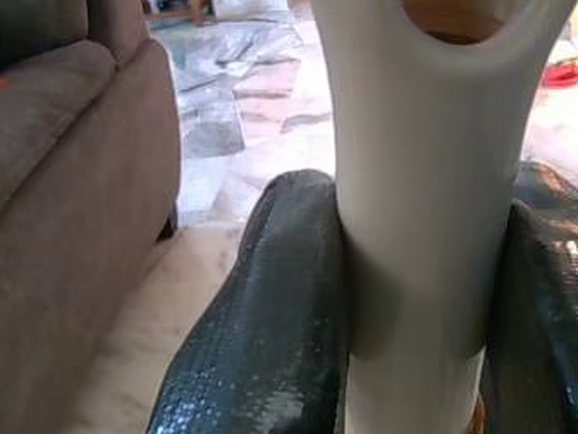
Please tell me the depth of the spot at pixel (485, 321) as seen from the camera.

0.091 m.

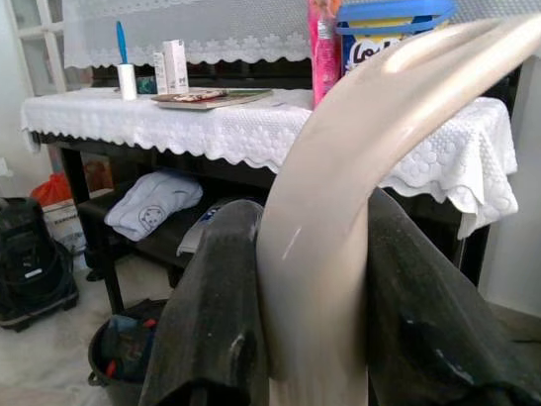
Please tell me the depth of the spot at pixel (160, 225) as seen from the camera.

0.975 m.

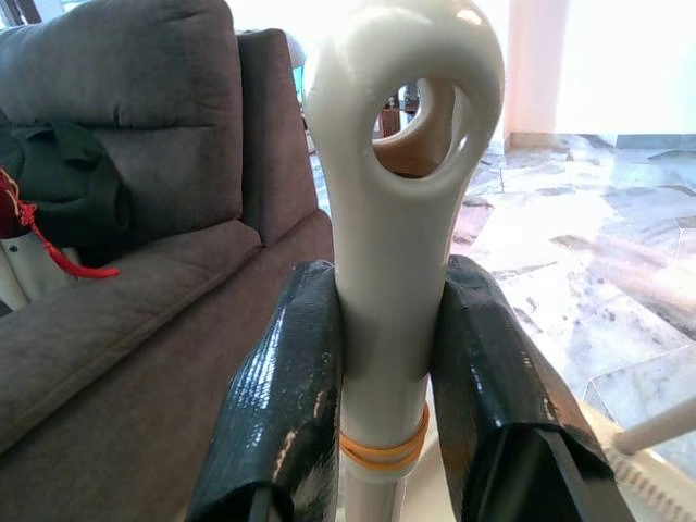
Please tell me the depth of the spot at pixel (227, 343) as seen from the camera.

0.818 m.

